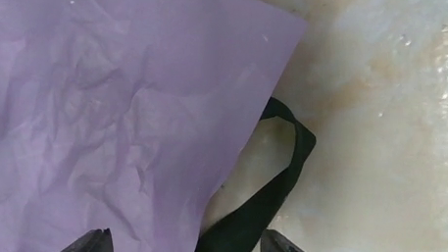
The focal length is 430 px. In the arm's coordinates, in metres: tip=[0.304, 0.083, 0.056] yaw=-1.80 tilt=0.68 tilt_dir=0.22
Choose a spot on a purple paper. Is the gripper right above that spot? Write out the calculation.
Purple paper: pixel (42, 75)
Where the gripper would land: (215, 202)
Error right in the picture ≈ -0.082 m
Error up in the picture ≈ 0.053 m
Picture right, in the arm's axes = (cos(yaw), sin(yaw)) = (cos(-1.80), sin(-1.80)) = (-0.227, -0.974)
Picture up, in the arm's axes = (-sin(yaw), cos(yaw)) = (0.974, -0.227)
Move = error right × picture right + error up × picture up = -0.082 × (-0.227, -0.974) + 0.053 × (0.974, -0.227) = (0.070, 0.068) m
New position = tip + move = (0.304, 0.083) + (0.070, 0.068) = (0.374, 0.151) m
Distance to move = √(0.070² + 0.068²) = 0.098 m
Lined up (within 0.02 m)? 0.098 ≥ 0.02, so no
